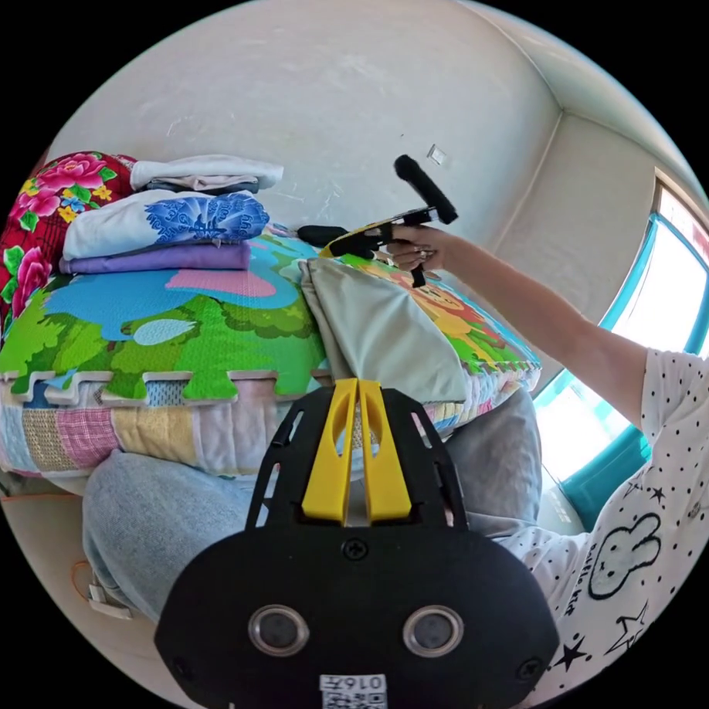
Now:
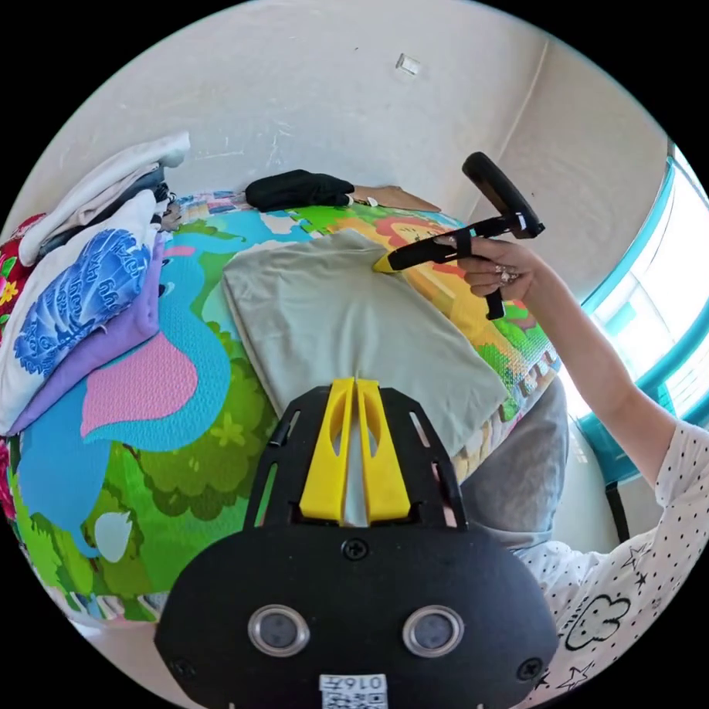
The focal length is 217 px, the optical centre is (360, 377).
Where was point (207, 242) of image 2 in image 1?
[276, 247]
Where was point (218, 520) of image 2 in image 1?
[272, 341]
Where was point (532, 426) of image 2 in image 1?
[502, 421]
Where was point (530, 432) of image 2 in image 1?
[502, 426]
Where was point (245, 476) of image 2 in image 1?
[300, 329]
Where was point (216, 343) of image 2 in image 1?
[289, 284]
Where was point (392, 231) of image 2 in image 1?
[401, 280]
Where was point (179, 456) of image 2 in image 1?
[255, 311]
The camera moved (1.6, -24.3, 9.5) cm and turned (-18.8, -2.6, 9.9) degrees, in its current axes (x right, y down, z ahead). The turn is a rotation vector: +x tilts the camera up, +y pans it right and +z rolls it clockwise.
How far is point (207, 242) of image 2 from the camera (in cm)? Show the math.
In image 1: (276, 247)
Lens distortion: too large to triangulate
Depth by eye ≈ 37.6 cm
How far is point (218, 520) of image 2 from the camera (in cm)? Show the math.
In image 1: (272, 341)
Lens distortion: too large to triangulate
Depth by eye ≈ 14.8 cm
